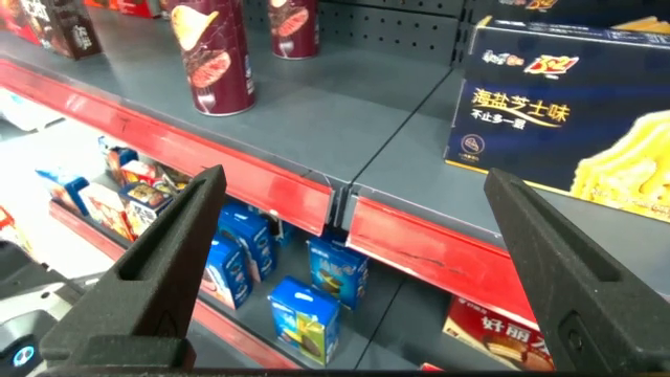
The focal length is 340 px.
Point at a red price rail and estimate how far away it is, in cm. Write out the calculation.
Location: (420, 243)
Edge pixels: (438, 286), (462, 233)
Size in the image = sqrt((462 - 438)^2 + (286 - 233)^2) = 58 px
Real size: about 4.3 cm
Depth = focal length * real size / size in the image = 340 * 4.3 / 58 = 25.2 cm
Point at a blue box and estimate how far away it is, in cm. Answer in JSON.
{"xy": [566, 115], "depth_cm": 23.7}
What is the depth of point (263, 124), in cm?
34.6
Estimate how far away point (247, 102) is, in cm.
36.2
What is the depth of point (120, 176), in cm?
79.4
